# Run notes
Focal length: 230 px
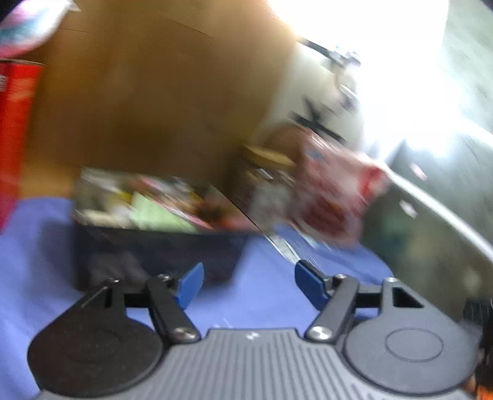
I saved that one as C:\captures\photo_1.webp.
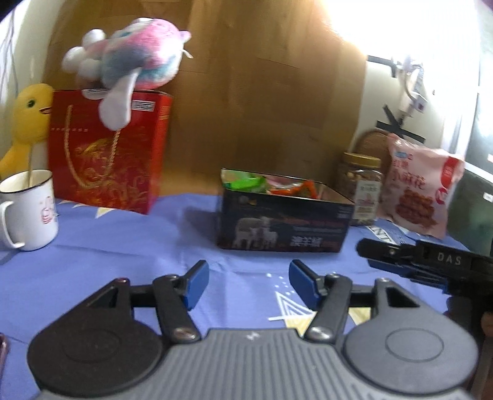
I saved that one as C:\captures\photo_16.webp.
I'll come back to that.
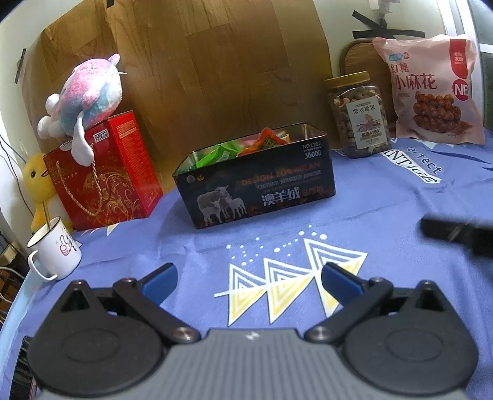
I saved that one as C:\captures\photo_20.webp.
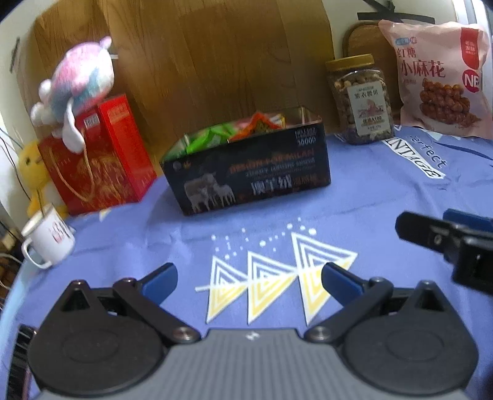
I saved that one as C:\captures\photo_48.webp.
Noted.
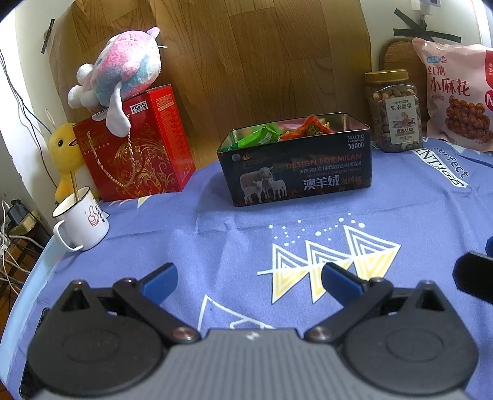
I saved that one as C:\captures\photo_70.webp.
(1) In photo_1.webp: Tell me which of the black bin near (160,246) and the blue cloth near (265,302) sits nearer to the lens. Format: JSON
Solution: {"estimate": "black bin"}
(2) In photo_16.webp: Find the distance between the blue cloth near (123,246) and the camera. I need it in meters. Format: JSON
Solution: {"estimate_m": 0.253}
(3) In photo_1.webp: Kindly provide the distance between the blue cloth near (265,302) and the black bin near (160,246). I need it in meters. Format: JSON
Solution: {"estimate_m": 0.155}
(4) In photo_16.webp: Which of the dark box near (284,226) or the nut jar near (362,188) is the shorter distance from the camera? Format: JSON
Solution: {"estimate": "dark box"}
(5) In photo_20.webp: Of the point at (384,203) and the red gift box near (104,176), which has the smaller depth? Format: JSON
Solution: {"estimate": "point at (384,203)"}
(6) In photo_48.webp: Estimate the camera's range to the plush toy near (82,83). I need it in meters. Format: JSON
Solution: {"estimate_m": 0.242}
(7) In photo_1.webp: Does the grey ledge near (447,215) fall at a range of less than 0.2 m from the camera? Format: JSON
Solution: {"estimate": false}
